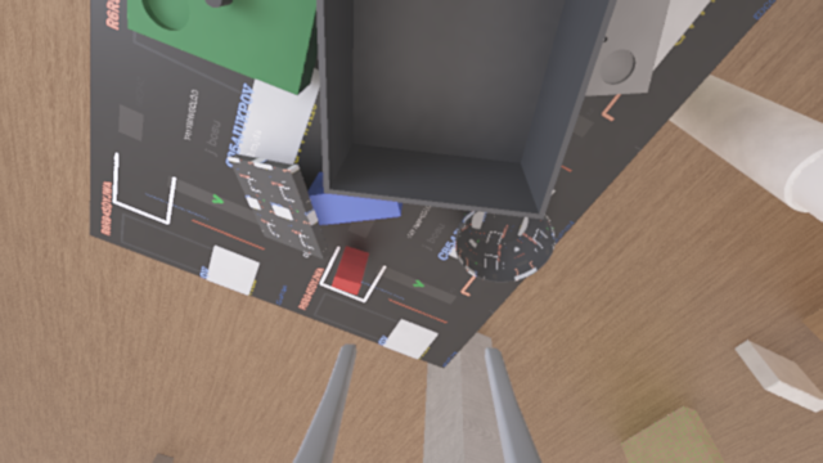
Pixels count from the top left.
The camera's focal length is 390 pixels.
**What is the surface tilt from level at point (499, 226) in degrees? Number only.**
0

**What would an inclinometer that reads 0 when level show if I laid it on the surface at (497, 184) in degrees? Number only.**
90

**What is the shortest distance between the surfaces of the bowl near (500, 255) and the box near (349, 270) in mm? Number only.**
132

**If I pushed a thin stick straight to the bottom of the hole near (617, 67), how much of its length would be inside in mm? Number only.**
7

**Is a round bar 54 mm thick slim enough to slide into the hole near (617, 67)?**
No

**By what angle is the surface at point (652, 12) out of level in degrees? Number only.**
0

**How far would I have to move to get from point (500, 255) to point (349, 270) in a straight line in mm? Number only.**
210

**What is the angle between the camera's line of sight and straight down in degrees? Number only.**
35

